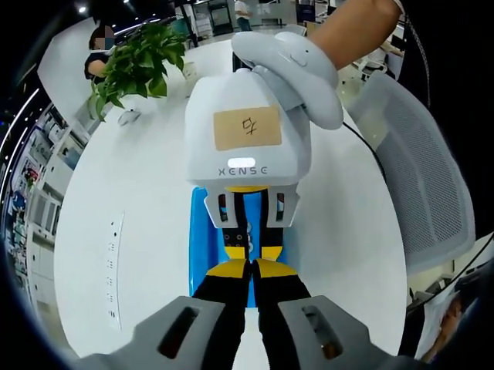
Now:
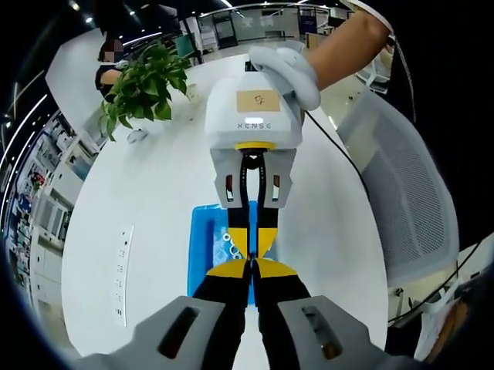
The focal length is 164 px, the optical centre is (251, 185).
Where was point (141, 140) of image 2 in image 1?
[133, 121]
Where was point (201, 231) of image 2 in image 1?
[202, 216]
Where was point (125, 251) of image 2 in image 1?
[114, 244]
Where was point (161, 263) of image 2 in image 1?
[156, 255]
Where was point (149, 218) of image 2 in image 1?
[141, 204]
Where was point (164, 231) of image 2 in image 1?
[158, 218]
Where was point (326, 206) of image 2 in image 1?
[343, 185]
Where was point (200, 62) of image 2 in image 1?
[195, 45]
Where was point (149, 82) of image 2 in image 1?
[144, 55]
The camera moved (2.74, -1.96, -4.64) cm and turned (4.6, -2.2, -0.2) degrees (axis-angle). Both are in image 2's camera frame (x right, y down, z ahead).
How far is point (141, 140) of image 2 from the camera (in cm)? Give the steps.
In image 1: (133, 121)
Lens distortion: too large to triangulate
Depth ≈ 57.3 cm
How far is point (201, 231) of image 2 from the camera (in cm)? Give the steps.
In image 1: (202, 216)
Lens distortion: small
Corrected for the turn = (202, 216) rotated by (-4.6, 2.2, 0.2) degrees = (208, 229)
Parallax in x = 208 - 201 = 7 px, too small to triangulate
Depth ≈ 28.7 cm
